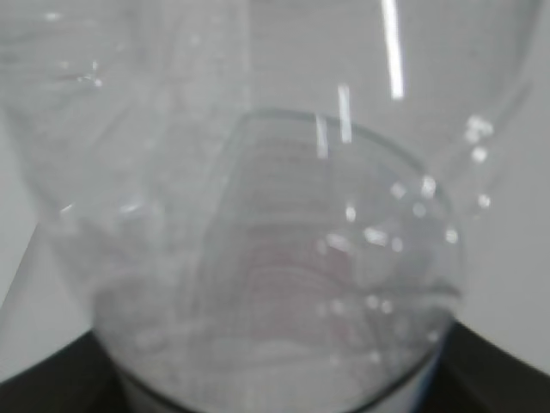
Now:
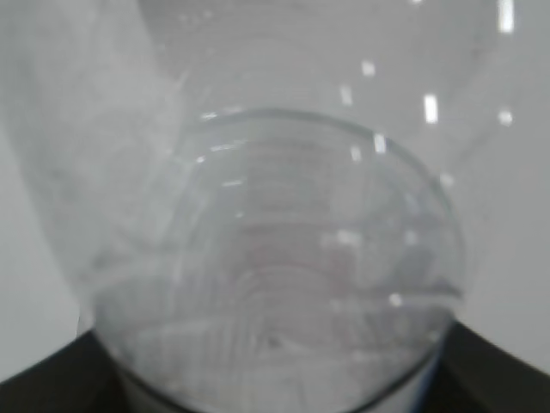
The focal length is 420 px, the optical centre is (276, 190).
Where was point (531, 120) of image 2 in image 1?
[531, 187]
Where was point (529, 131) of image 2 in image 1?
[526, 196]
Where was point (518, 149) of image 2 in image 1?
[511, 209]
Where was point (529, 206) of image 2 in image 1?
[506, 265]
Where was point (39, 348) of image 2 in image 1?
out of view
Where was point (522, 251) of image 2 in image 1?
[486, 305]
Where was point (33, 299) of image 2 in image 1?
out of view
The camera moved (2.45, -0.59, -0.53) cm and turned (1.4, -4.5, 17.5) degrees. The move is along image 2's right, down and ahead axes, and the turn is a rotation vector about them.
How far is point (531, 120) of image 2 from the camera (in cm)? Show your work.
Match in image 1: (531, 187)
Lens distortion: small
Corrected for the turn = (531, 187) rotated by (-1.4, 4.5, -17.5) degrees = (565, 112)
Parallax in x = 565 - 531 = 34 px
Pixels from centre = 565 - 276 = 289 px
Depth = (focal length · move right - pixels from centre · move ahead) / parallax = (420 · 2.45 - 289 · (-0.53)) / 34 = (1029 - (-153.17)) / 34 = 1182.17 / 34 = 34.8 cm
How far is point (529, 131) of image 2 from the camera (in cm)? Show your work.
Match in image 1: (526, 196)
Lens distortion: small
Corrected for the turn = (526, 196) rotated by (-1.4, 4.5, -17.5) degrees = (563, 122)
Parallax in x = 563 - 529 = 34 px
Pixels from centre = 563 - 276 = 287 px
Depth = (focal length · move right - pixels from centre · move ahead) / parallax = (420 · 2.45 - 287 · (-0.53)) / 34 = (1029 - (-152.11)) / 34 = 1181.11 / 34 = 34.7 cm
